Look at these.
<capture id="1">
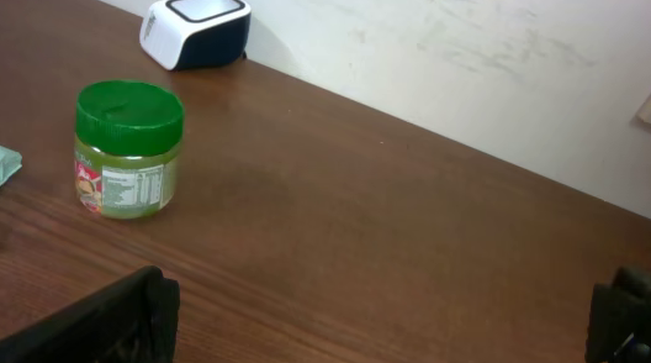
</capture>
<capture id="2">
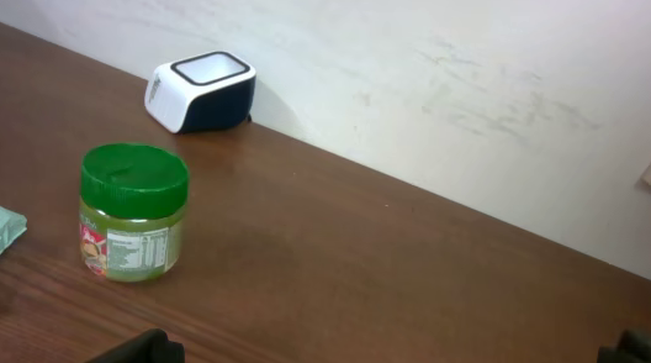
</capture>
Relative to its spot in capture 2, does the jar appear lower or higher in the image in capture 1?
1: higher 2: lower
1
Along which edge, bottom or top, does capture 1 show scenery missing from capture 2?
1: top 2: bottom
2
